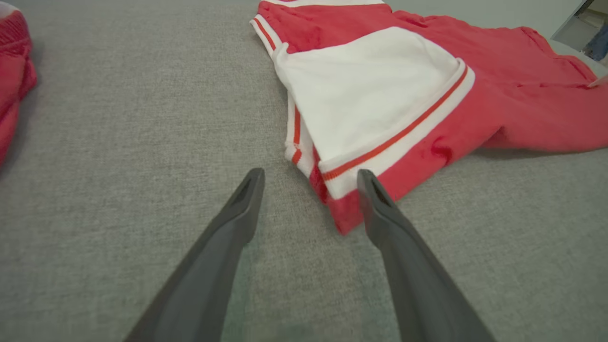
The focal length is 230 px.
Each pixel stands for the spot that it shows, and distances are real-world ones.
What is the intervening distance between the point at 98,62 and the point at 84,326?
16.6 centimetres

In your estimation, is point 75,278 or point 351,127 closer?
point 75,278

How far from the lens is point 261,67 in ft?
0.586

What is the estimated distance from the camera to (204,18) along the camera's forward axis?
0.722ft

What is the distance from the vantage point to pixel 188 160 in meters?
0.122

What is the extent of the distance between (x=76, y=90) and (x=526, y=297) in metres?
0.280

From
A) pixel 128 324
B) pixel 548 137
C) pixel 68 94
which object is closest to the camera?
pixel 128 324

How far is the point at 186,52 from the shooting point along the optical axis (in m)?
0.178

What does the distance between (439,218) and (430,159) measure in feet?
0.112

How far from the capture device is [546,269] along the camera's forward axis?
11.9 centimetres

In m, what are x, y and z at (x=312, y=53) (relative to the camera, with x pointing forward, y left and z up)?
(0.180, -0.007, 0.085)

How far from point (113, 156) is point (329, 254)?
11.9cm

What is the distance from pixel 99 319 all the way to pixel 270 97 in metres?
0.140

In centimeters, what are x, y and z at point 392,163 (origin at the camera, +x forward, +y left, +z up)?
(12.9, -5.0, 0.0)

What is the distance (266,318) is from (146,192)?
0.079 meters

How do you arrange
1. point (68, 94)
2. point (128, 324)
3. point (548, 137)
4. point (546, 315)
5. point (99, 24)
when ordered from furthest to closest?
point (99, 24) > point (548, 137) > point (68, 94) > point (546, 315) > point (128, 324)

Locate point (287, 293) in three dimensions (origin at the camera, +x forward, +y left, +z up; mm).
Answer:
(95, 7, -54)

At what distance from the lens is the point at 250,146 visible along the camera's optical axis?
0.132 metres

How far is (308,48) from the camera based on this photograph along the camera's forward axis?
19.1 centimetres

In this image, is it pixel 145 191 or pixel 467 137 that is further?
pixel 467 137

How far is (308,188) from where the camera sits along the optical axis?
12.3 centimetres

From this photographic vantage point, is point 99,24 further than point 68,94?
Yes

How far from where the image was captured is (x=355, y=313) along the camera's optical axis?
0.313ft
